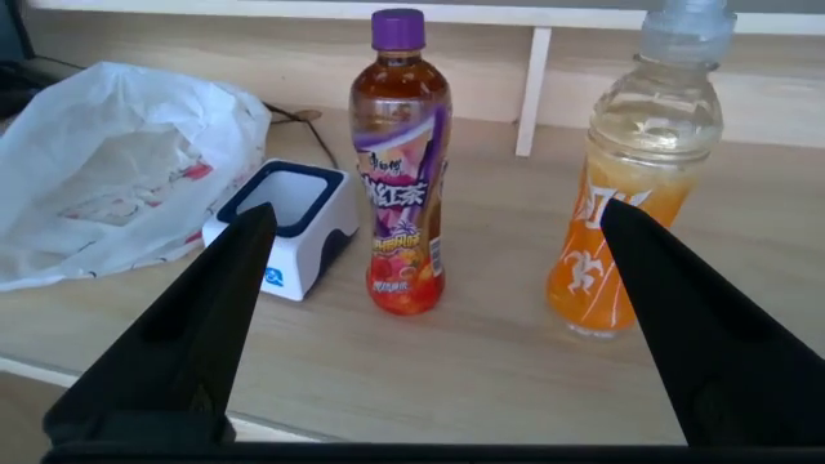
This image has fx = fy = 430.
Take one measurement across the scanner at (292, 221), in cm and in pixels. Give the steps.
Actual size ≈ 10.5 cm
Endpoints: (246, 184), (336, 257)
Apparent size = √((336 - 246)² + (257 - 184)²) = 116 px
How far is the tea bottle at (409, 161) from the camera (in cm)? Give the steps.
Actual size ≈ 5.4 cm
Endpoints: (359, 161), (445, 161)
Apparent size = 445 - 359 = 86 px
Depth = focal length × actual size / apparent size = 430 × 5.4 / 86 = 27.0 cm
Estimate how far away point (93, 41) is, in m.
0.749
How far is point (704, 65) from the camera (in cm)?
20.5
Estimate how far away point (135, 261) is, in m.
0.377
